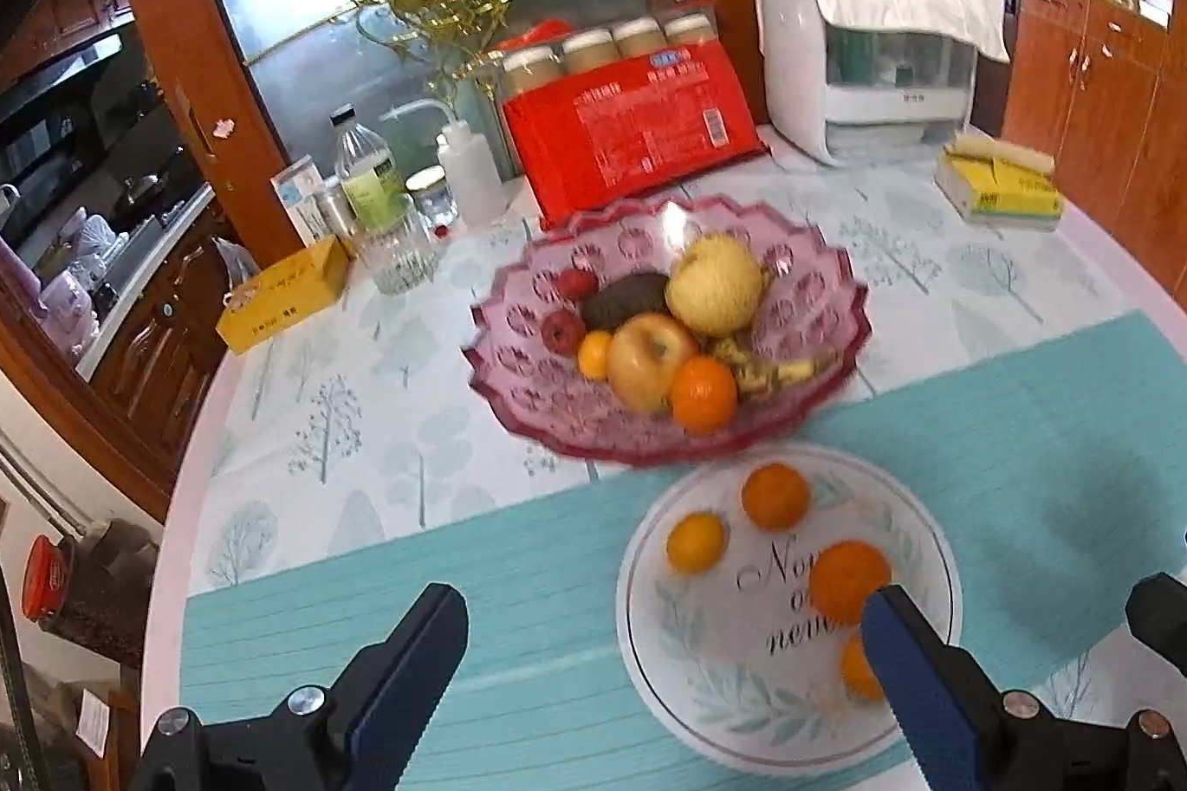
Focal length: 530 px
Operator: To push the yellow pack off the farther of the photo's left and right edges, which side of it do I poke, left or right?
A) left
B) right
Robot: B)
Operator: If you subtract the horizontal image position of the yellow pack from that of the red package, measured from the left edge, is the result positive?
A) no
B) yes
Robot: A)
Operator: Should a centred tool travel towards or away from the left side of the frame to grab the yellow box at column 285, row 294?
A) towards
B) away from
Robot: A)
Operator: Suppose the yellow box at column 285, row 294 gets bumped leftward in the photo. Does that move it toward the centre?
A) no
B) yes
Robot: A)
